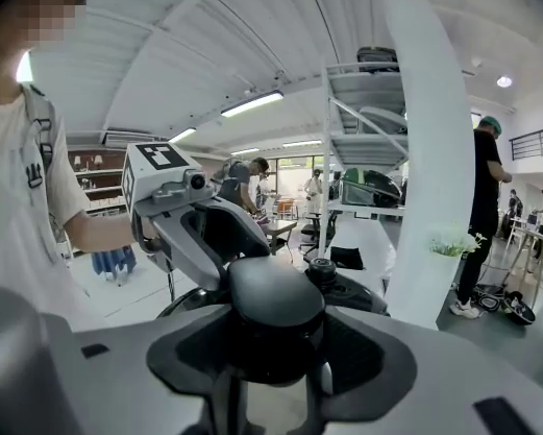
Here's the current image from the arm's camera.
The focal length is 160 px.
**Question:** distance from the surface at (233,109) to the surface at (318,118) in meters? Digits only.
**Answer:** 2.08

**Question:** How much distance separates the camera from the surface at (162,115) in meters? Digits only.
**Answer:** 2.86

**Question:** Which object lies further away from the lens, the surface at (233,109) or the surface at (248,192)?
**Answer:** surface at (233,109)

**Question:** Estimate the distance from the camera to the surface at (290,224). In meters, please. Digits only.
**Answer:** 2.10

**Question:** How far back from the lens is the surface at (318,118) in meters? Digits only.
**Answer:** 3.40

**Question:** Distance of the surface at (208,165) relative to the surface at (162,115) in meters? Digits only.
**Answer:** 2.83

